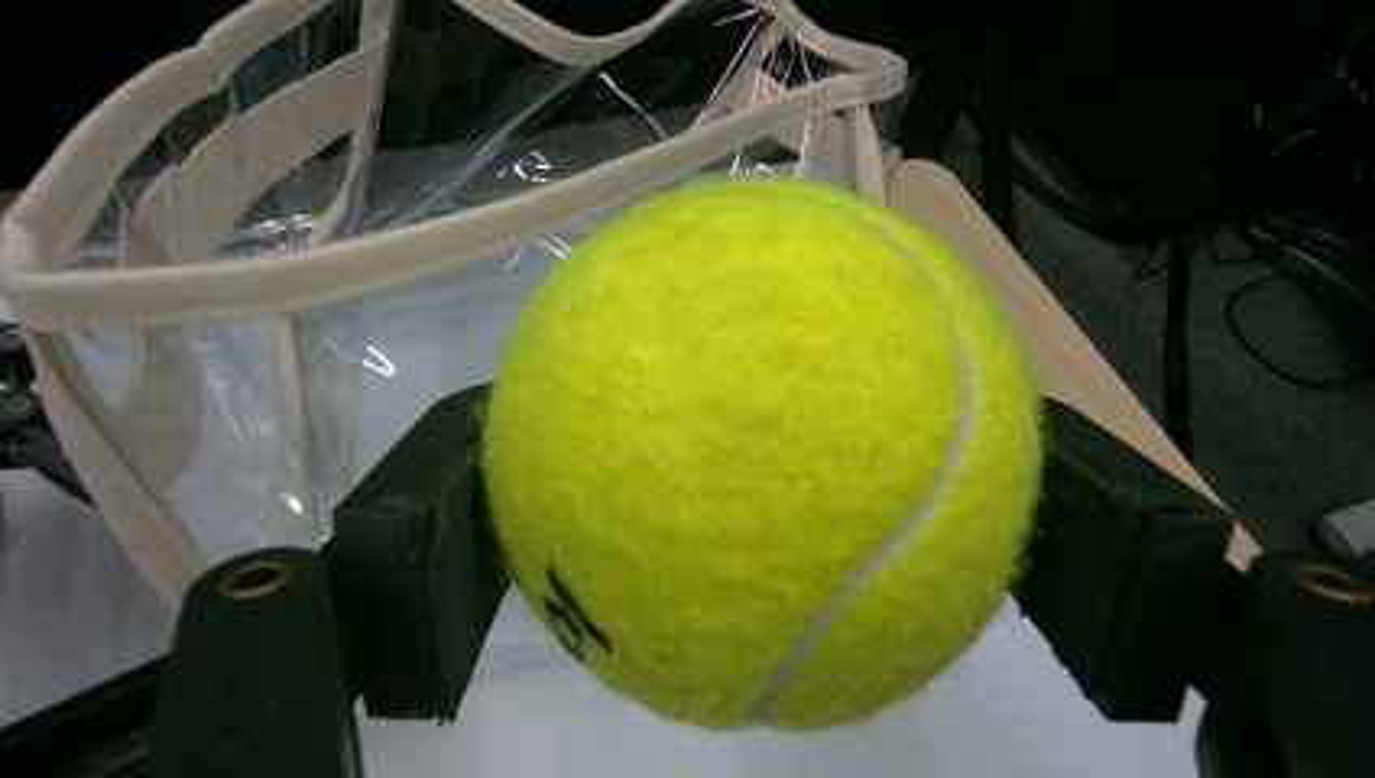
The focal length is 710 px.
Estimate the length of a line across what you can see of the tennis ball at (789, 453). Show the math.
Actual span ≈ 5.9 cm
Edge pixels: (481, 453), (1039, 453)
Span in pixels = 1039 − 481 = 558 px
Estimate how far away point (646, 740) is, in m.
0.274
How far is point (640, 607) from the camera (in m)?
0.066
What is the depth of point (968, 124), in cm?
149.9
